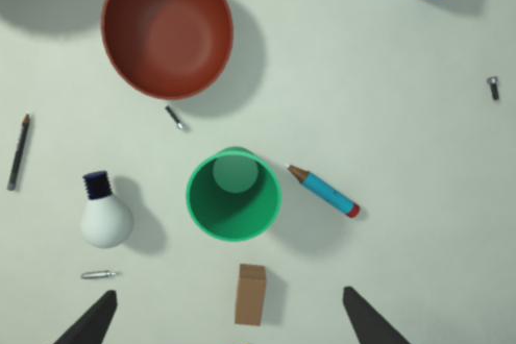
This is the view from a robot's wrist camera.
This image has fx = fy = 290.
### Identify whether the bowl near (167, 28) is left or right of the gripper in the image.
Left.

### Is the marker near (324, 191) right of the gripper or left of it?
Right.

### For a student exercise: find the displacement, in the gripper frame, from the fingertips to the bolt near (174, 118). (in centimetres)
Left: 6.3cm, then up: 5.7cm, then forward: 22.2cm.

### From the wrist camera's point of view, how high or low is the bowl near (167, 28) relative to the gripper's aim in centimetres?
Up: 14.9cm.

